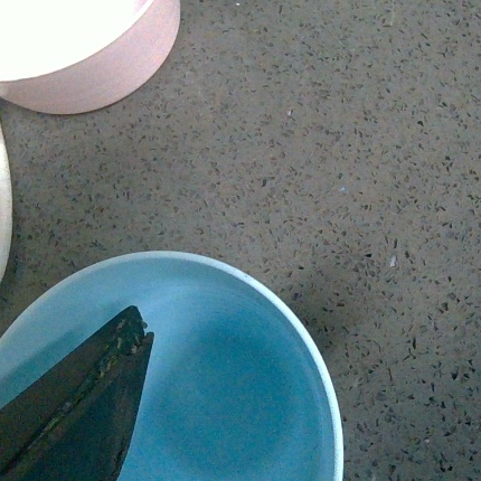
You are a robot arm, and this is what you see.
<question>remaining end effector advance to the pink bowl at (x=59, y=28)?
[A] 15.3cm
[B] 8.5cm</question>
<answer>A</answer>
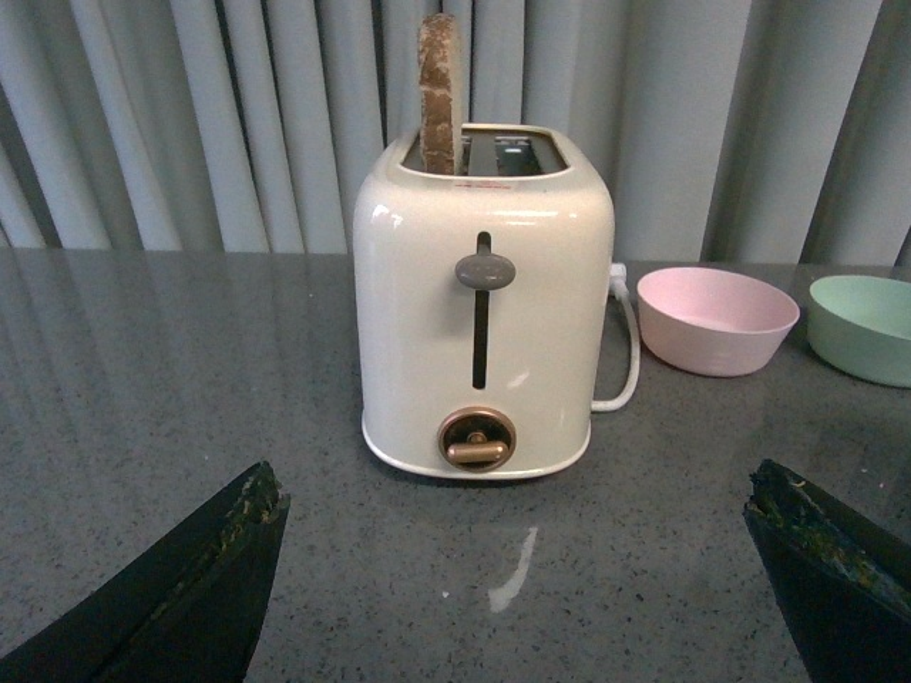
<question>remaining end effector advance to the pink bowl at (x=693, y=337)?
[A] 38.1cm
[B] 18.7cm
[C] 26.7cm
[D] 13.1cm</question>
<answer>C</answer>
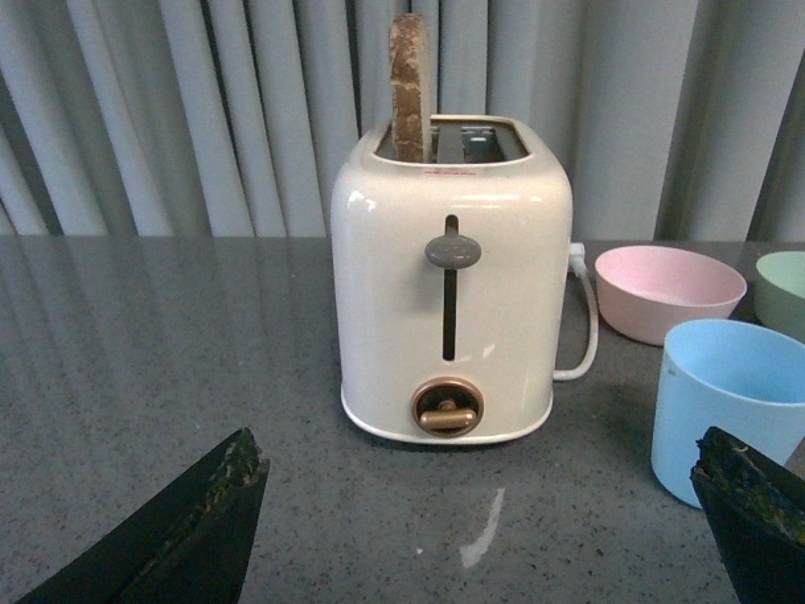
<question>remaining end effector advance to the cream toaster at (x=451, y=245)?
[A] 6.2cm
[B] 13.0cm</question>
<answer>B</answer>
